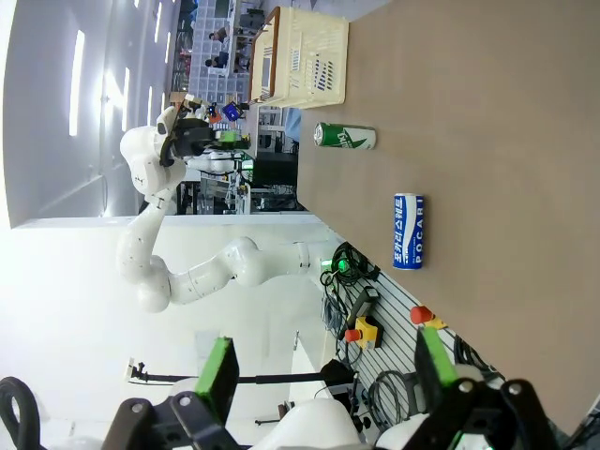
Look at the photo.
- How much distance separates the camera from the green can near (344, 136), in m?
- 0.719 m
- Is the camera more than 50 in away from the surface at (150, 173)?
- no
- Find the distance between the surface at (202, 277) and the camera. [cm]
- 107.4 cm
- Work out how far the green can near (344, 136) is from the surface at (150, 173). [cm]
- 47.8 cm
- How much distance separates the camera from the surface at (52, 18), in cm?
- 193.4 cm
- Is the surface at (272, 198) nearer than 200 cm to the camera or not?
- no
